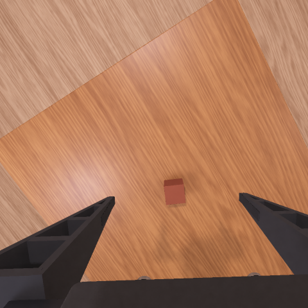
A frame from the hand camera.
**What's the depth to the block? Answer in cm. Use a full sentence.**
The estimated depth of the block from the camera is 39.3 cm.

